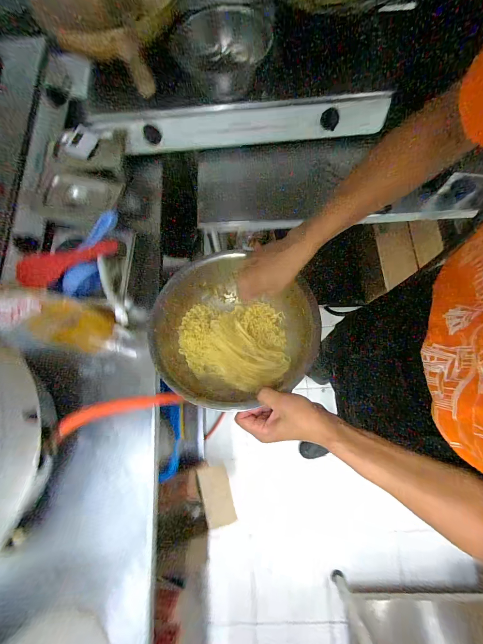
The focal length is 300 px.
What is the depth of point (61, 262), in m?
0.597
